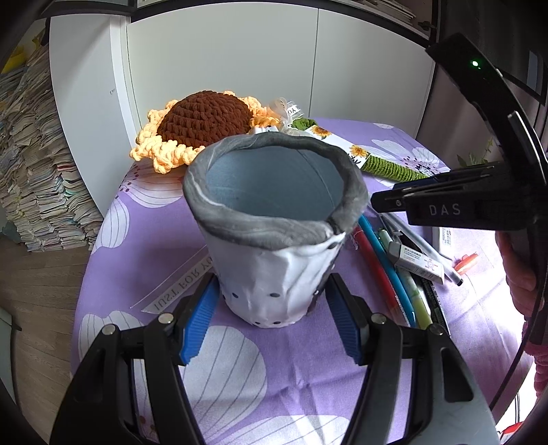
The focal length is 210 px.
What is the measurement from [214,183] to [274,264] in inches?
2.02

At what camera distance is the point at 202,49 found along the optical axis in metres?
0.38

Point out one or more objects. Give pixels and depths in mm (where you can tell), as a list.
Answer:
- grey fabric pen holder [274, 219]
- desk [240, 377]: 102 mm

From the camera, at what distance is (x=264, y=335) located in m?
0.12

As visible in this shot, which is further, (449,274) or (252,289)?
(449,274)

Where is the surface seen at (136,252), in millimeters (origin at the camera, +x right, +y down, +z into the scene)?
(-127, 26, 161)

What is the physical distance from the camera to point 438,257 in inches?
5.89

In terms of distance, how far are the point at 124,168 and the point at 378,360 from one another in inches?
27.34

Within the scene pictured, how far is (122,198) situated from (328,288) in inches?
9.81

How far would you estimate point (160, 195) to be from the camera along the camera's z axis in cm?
21.7

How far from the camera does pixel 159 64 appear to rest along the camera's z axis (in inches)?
14.72

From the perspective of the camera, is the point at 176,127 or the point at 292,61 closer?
the point at 176,127

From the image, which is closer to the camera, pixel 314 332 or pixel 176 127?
pixel 314 332

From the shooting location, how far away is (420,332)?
65 mm

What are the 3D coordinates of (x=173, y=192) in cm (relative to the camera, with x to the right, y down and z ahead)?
(-11.8, -3.6, 22.1)

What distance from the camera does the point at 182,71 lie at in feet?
1.34

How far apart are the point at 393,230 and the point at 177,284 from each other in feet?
0.65

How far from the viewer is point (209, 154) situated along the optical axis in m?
0.09
